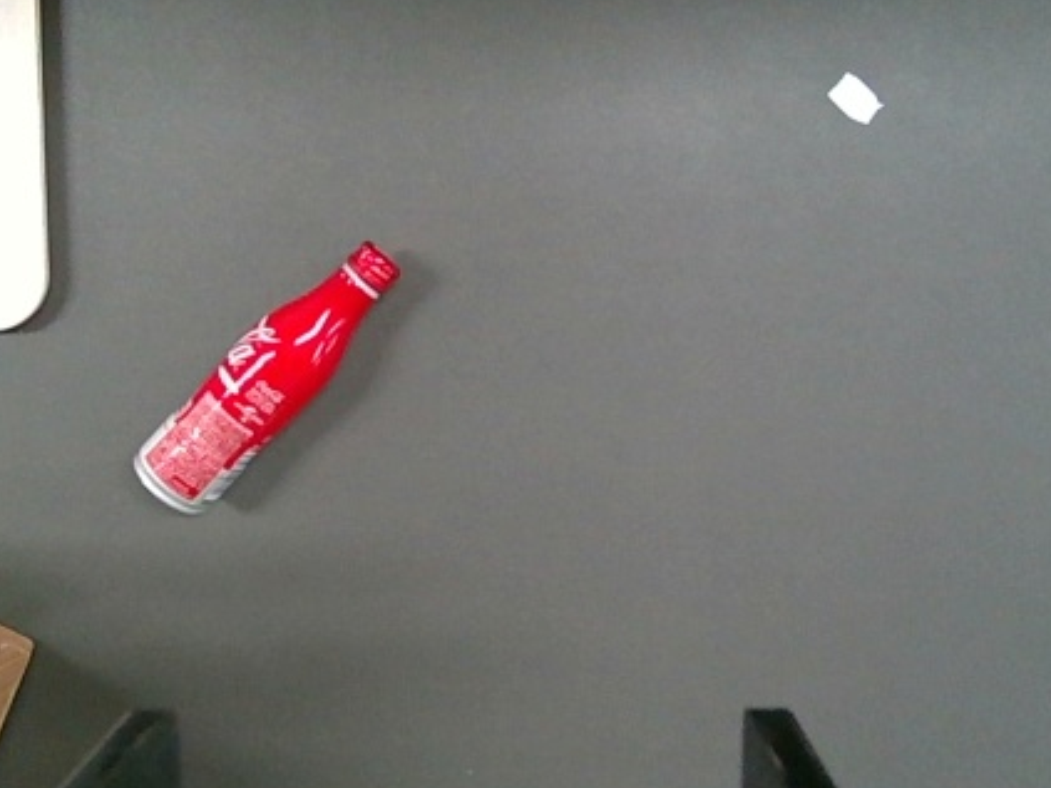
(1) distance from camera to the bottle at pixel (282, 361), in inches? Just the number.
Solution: 20.6
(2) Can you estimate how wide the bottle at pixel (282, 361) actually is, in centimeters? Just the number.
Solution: 5.0
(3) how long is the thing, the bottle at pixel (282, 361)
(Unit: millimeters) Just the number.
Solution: 186
